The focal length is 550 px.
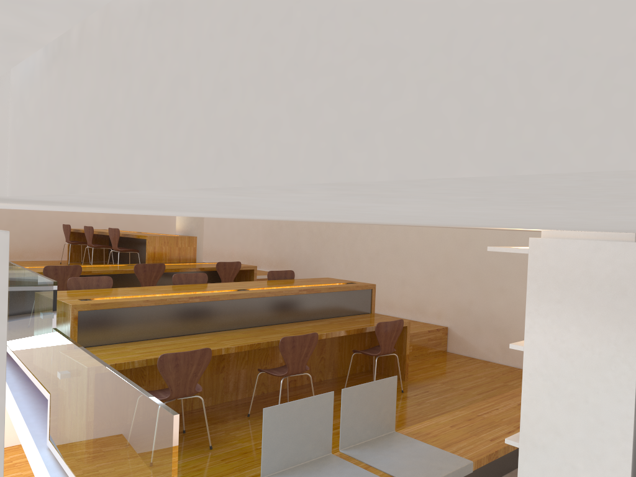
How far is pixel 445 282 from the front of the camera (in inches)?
275

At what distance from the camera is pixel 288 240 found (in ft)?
30.5

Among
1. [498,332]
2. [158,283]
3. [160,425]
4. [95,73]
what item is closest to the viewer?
[95,73]

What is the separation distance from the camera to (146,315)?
13.8ft

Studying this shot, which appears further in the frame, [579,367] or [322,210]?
[579,367]

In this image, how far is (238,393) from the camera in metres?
4.76

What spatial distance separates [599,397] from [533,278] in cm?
41

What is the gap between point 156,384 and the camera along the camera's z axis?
424cm

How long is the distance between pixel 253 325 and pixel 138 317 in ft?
3.54

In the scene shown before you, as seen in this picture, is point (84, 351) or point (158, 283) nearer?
point (84, 351)

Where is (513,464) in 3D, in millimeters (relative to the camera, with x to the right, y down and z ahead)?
(1492, 1724, 4193)

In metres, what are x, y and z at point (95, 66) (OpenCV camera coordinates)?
(-0.12, -0.09, 0.30)

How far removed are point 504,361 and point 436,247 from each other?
162 cm

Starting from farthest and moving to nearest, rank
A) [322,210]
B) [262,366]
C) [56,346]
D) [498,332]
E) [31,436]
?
[498,332]
[262,366]
[31,436]
[56,346]
[322,210]

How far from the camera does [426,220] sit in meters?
0.84

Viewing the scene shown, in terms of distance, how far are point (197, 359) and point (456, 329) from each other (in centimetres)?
413

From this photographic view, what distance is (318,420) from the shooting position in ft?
9.23

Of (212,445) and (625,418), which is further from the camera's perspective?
(212,445)

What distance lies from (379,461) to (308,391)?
2307mm

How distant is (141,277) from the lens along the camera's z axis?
21.0 ft

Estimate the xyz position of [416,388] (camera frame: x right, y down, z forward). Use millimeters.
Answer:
(947, 1442, 5296)

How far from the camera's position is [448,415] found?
3.56 m

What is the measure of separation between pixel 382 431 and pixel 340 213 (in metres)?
2.83
